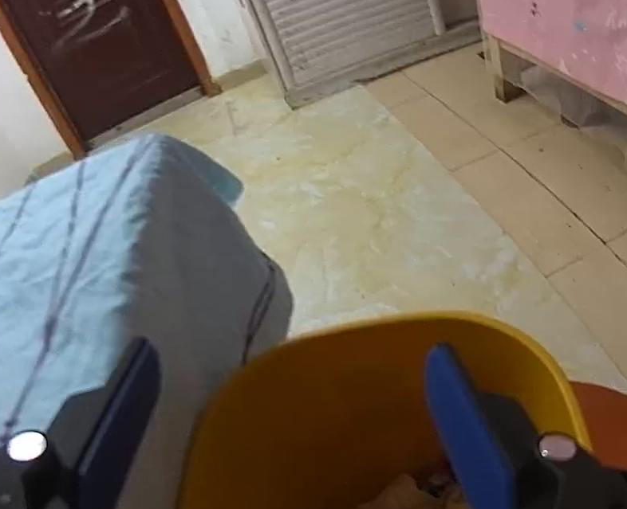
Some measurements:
camera range to pixel 542,303 (centimetres) ... 99.1
depth of pixel 396,222 (centimetres) ... 132.5
front-most of pixel 75,308, pixel 287,437 ... pixel 75,308
pixel 57,27 range from camera (centimetres) ... 209.2
nearest to cam (pixel 472,245|pixel 29,92) ... pixel 472,245
distance from pixel 542,303 to pixel 396,222 (centimetres) ... 47.6
